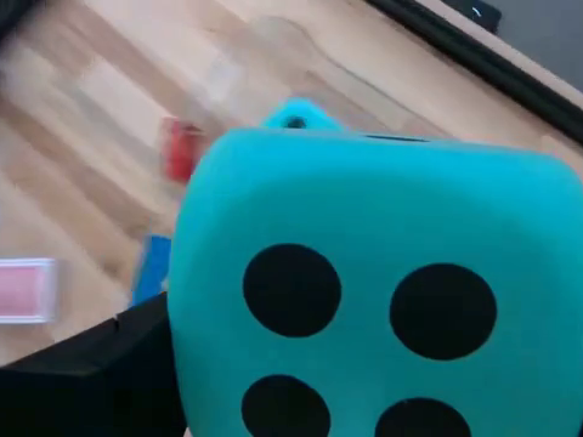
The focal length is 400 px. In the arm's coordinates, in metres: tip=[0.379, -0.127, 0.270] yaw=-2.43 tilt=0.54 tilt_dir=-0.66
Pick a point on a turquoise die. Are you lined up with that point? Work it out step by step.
Turquoise die: at (379, 208)
Spot straight below the gripper: (365, 287)
Offset right in the picture: about 0.003 m
Offset up in the picture: about 0.013 m
Picture right, in the arm's axes = (cos(yaw), sin(yaw)) = (cos(-2.43), sin(-2.43)) = (-0.757, -0.653)
Picture up, in the arm's axes = (-sin(yaw), cos(yaw)) = (0.653, -0.757)
Move = offset right * picture right + offset up * picture up = 0.003 * (-0.757, -0.653) + 0.013 * (0.653, -0.757) = (0.006, -0.012) m
New position = tip + move = (0.379, -0.127) + (0.006, -0.012) = (0.385, -0.139) m
Distance to move = sqrt(0.006^2 + (-0.012)^2) = 0.013 m
Lined up (within 0.02 m)? 0.013 < 0.02, so yes
